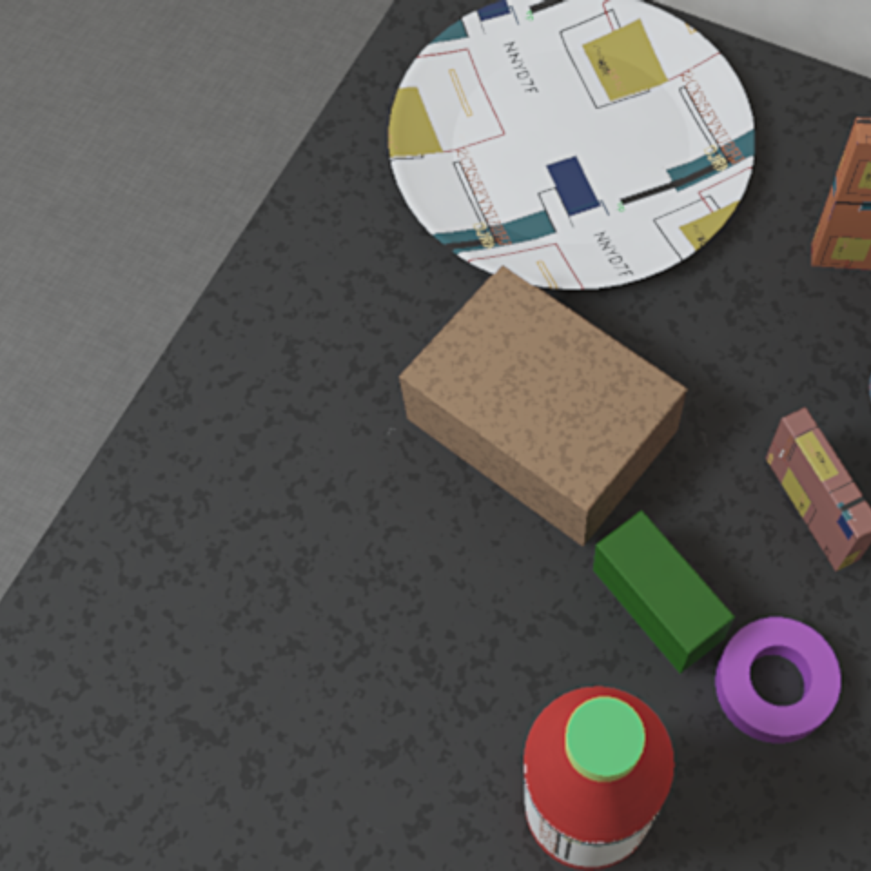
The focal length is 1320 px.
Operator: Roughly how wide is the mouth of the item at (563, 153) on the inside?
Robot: approximately 219 millimeters
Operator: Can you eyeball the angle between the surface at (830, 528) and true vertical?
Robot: approximately 0°
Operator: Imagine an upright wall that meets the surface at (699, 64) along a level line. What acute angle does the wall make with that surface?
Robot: approximately 70°
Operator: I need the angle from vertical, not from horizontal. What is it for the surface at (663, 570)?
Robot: approximately 90°
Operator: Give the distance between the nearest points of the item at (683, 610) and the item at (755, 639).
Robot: approximately 4 millimeters
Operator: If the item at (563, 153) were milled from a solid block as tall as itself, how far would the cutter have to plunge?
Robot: approximately 13 millimeters
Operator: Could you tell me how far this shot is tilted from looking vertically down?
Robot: approximately 25°
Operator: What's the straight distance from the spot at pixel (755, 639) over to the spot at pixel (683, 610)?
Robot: approximately 46 millimeters
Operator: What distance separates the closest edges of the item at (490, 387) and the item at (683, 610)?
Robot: approximately 14 millimeters
